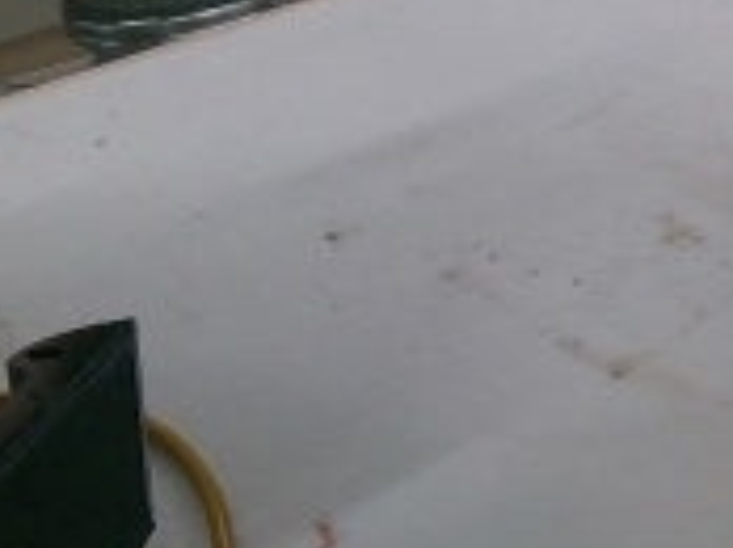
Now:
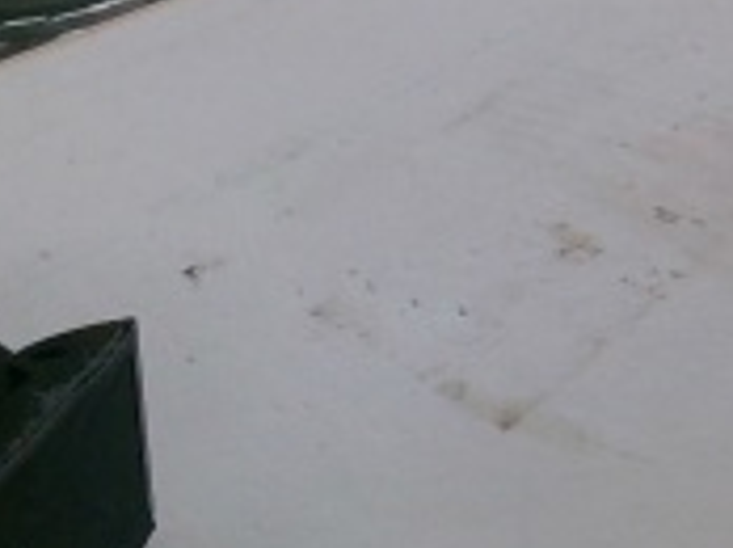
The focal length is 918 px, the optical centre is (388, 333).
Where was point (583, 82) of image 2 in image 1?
[689, 94]
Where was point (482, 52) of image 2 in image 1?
[593, 64]
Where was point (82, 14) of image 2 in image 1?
[191, 19]
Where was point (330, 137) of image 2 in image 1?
[454, 130]
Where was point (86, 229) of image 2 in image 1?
[235, 197]
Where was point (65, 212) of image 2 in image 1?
[215, 182]
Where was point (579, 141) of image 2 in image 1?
[684, 145]
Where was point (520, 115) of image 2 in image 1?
[629, 121]
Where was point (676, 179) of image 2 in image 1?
out of view
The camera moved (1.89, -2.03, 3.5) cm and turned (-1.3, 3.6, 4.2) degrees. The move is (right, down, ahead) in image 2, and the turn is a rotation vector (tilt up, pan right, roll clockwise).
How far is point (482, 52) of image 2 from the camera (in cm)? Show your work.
Match in image 1: (593, 64)
Lens distortion: small
Corrected for the turn = (593, 64) rotated by (1.3, -3.6, -4.2) degrees = (514, 32)
Disparity in x = 514 - 482 = 32 px
Pixels from centre = 514 - 388 = 126 px
Depth = (focal length * move right - pixels from centre * move ahead) / disparity = (918 * 1.89 - 126 * 3.5) / 32 = (1735.02 - 441) / 32 = 1294.02 / 32 = 40.4 cm
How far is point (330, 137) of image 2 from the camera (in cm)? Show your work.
Match in image 1: (454, 130)
Lens distortion: small
Corrected for the turn = (454, 130) rotated by (1.3, -3.6, -4.2) degrees = (381, 106)
Disparity in x = 381 - 330 = 51 px
Pixels from centre = 381 - 388 = -7 px
Depth = (focal length * move right - pixels from centre * move ahead) / disparity = (918 * 1.89 - (-7) * 3.5) / 51 = (1735.02 - (-24.5)) / 51 = 1759.52 / 51 = 34.5 cm
